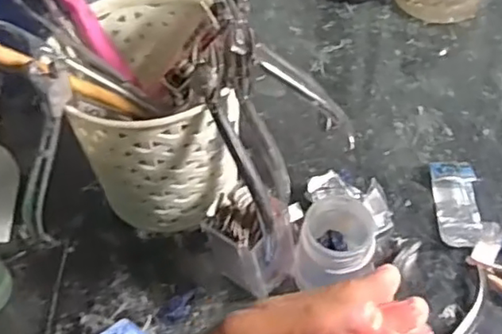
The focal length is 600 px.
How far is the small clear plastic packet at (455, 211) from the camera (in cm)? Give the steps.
Endpoints: (451, 163), (462, 249)
Real size: about 5.4 cm
Size in the image = sqrt((462 - 451)^2 + (249 - 163)^2) = 87 px
Distance = focal length * real size / size in the image = 600 * 5.4 / 87 = 37.2 cm
